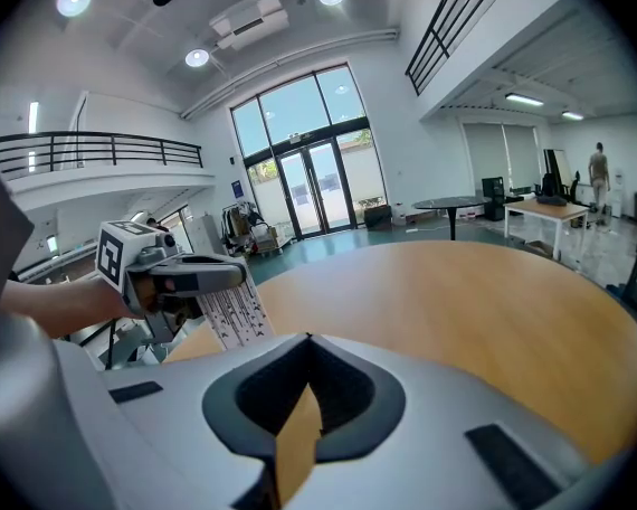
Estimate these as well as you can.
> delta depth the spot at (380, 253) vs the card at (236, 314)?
Around 35cm
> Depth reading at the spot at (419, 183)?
Around 333cm
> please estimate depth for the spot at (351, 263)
Around 54cm
